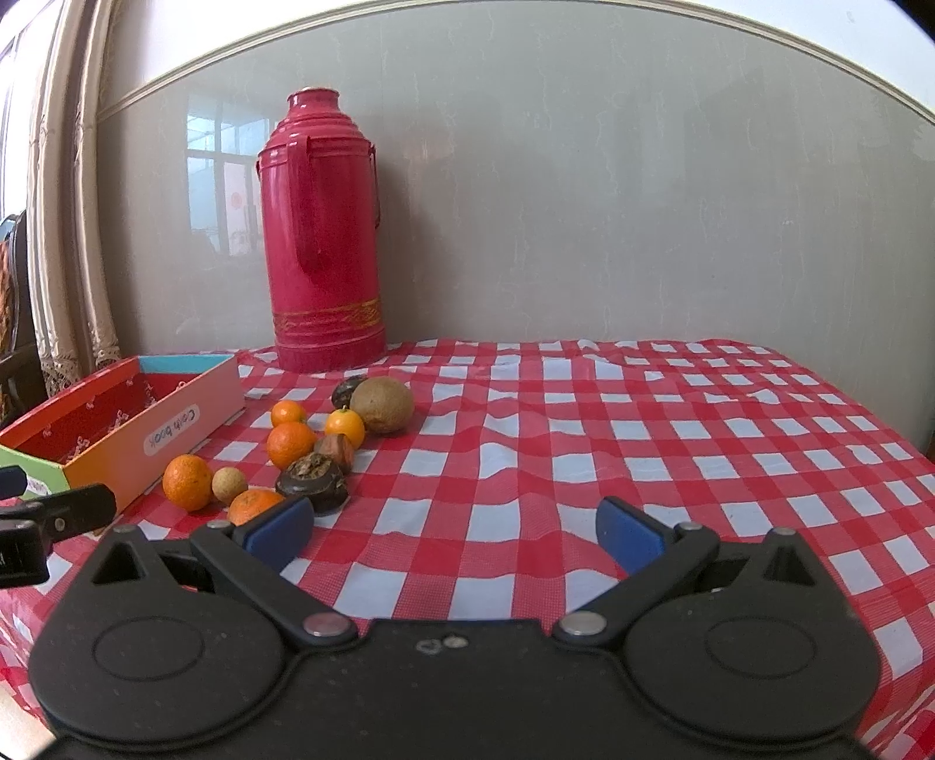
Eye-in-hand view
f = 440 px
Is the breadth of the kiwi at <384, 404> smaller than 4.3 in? Yes
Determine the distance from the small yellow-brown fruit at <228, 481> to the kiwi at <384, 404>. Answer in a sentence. The direct distance between the small yellow-brown fruit at <228, 481> and the kiwi at <384, 404> works out to 13.8 cm.
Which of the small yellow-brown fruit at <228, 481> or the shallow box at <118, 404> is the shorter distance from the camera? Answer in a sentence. In this photo, of the small yellow-brown fruit at <228, 481> and the shallow box at <118, 404>, the one closer to the camera is the small yellow-brown fruit.
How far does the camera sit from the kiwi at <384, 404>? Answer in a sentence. The camera is separated from the kiwi at <384, 404> by 34.4 cm.
